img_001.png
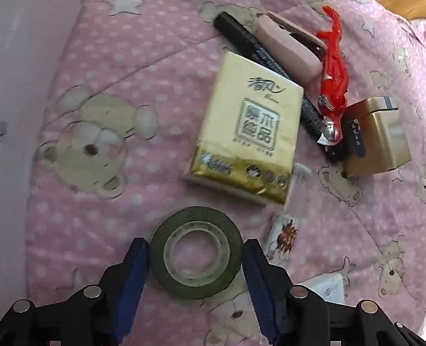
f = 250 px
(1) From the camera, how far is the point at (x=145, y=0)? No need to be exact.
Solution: The picture puts the point at (x=145, y=0) at a depth of 5 inches.
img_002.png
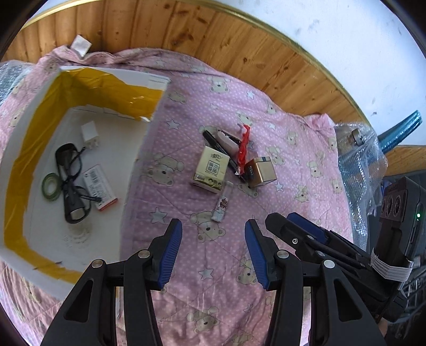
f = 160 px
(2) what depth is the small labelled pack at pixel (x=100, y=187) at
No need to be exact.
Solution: The z-distance from the camera to the small labelled pack at pixel (x=100, y=187) is 8 inches.
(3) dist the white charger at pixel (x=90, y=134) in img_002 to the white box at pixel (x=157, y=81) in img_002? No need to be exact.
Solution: From the white charger at pixel (x=90, y=134) in img_002 to the white box at pixel (x=157, y=81) in img_002 it is 6 inches.
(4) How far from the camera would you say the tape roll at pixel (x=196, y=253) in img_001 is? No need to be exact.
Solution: The range from the camera to the tape roll at pixel (x=196, y=253) in img_001 is 5 inches.
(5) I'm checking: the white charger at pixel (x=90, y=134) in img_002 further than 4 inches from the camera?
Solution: Yep
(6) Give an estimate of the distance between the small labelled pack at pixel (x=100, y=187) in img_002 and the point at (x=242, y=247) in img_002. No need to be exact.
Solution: The straight-line distance between the small labelled pack at pixel (x=100, y=187) in img_002 and the point at (x=242, y=247) in img_002 is 11 inches.
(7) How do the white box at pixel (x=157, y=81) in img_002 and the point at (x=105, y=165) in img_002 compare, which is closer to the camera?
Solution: Comparing the white box at pixel (x=157, y=81) in img_002 with the point at (x=105, y=165) in img_002, the nearer to the camera is the white box at pixel (x=157, y=81) in img_002.
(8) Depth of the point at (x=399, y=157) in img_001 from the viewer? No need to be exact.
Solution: The depth at the point at (x=399, y=157) in img_001 is 5 inches.
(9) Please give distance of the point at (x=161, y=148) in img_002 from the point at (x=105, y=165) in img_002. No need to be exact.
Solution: The point at (x=105, y=165) in img_002 lies at a distance from the point at (x=161, y=148) in img_002 of about 4 inches.
